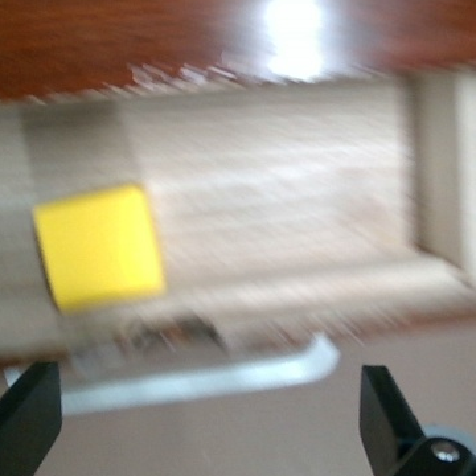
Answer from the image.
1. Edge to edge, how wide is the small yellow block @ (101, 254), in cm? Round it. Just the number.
6
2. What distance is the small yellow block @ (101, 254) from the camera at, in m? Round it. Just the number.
0.27
